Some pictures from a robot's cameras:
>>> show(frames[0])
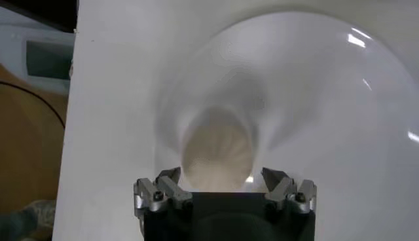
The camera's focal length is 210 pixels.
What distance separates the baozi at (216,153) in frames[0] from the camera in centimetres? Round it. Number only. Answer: 26
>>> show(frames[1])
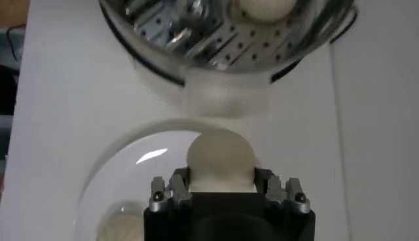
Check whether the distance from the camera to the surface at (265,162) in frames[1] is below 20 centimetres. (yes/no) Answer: no
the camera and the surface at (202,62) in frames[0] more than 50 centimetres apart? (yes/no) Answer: no
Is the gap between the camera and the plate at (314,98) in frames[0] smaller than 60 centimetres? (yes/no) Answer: yes
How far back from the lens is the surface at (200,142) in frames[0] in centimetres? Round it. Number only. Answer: 26
